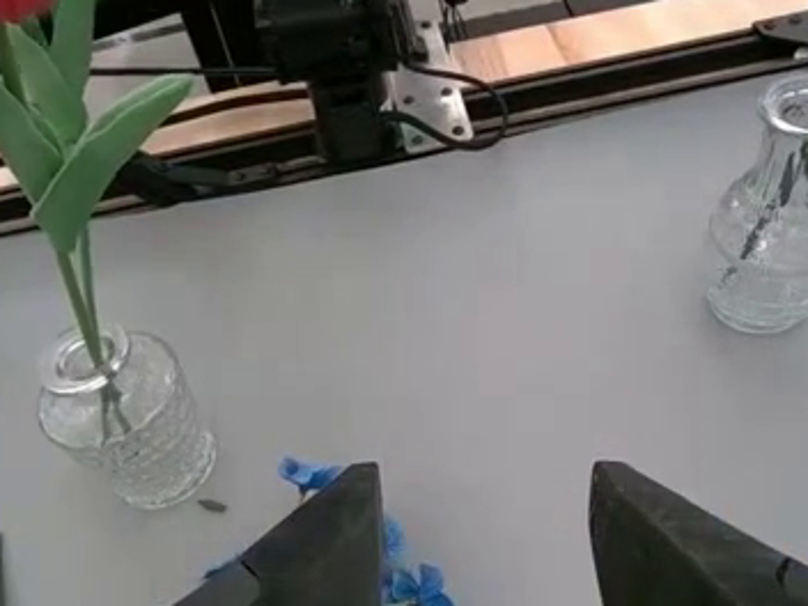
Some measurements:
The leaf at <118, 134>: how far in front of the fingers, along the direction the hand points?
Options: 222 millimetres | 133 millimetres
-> 133 millimetres
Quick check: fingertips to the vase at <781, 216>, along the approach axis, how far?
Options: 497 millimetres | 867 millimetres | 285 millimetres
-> 285 millimetres
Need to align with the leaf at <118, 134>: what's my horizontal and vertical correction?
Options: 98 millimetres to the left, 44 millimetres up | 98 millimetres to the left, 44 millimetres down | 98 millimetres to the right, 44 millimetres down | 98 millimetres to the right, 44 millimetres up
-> 98 millimetres to the left, 44 millimetres up
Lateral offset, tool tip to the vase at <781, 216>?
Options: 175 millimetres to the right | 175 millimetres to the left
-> 175 millimetres to the right
